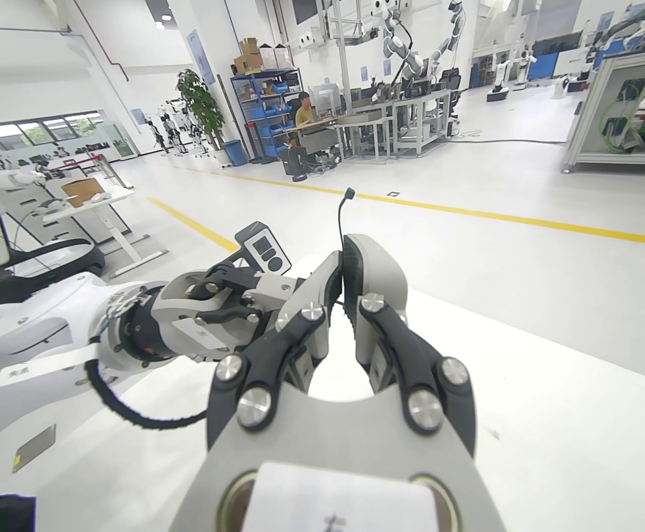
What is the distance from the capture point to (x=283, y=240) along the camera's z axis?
2202 mm

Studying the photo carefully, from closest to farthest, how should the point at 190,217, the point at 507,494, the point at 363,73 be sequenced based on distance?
the point at 507,494 → the point at 190,217 → the point at 363,73

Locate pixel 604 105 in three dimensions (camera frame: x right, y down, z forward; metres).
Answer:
(2.304, -1.258, 1.955)

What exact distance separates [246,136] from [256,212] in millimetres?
2997

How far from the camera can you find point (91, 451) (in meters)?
0.336

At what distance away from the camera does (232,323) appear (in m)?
0.169

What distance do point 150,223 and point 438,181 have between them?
153.89 inches

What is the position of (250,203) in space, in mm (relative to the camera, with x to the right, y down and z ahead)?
(-1312, -644, 3199)

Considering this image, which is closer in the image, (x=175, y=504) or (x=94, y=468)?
(x=175, y=504)

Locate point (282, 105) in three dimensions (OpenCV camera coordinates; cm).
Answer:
(-120.8, -294.3, 457.6)

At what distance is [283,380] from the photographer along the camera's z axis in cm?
6.8

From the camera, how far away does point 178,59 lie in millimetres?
5468

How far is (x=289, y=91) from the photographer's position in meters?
4.643

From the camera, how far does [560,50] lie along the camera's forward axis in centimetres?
466.6

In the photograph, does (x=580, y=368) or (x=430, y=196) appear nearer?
(x=580, y=368)

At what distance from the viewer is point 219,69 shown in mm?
4313

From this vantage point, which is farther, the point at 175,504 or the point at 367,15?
the point at 367,15

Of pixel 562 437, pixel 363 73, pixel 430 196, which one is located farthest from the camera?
pixel 363 73

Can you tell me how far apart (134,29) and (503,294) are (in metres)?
8.391

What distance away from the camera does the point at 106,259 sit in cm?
241.3

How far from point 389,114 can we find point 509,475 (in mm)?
4293

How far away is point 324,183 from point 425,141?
72.45 inches

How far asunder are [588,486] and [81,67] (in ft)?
27.929
